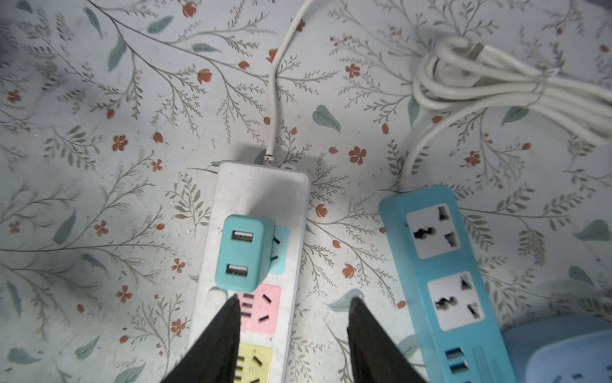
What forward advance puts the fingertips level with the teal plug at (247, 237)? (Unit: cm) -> Still 4.0 cm.
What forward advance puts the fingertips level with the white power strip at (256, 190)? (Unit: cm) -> Still 9.3 cm.
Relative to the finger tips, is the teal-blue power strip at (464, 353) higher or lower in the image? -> The teal-blue power strip at (464, 353) is lower in the image.
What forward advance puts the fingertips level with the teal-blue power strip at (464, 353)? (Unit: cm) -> Still 2.5 cm.
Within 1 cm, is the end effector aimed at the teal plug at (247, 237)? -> No.
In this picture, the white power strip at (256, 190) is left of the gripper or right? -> Pretty sure it's left.
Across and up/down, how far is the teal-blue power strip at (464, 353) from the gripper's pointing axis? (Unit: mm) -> You'd move 125 mm to the right and 84 mm down.
